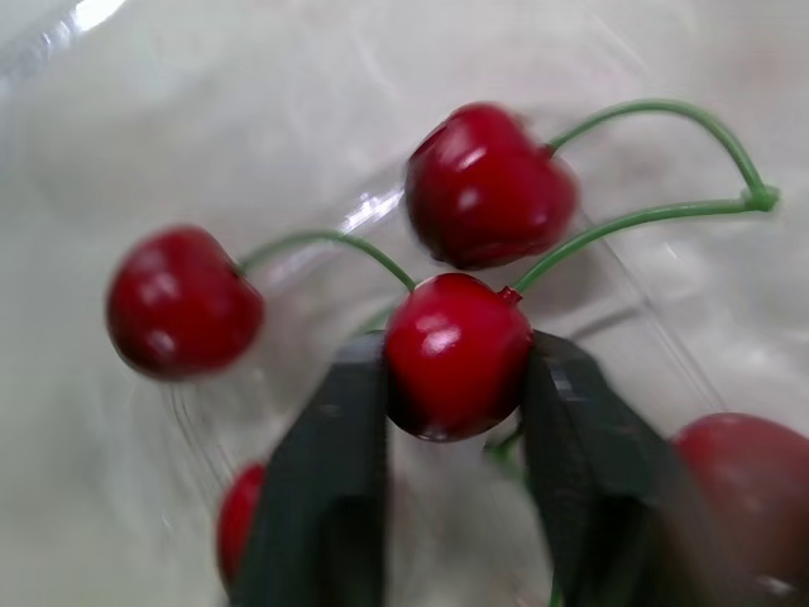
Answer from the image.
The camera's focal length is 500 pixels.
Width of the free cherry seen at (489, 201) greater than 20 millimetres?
yes
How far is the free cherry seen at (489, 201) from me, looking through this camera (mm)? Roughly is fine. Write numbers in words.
eighty-nine millimetres
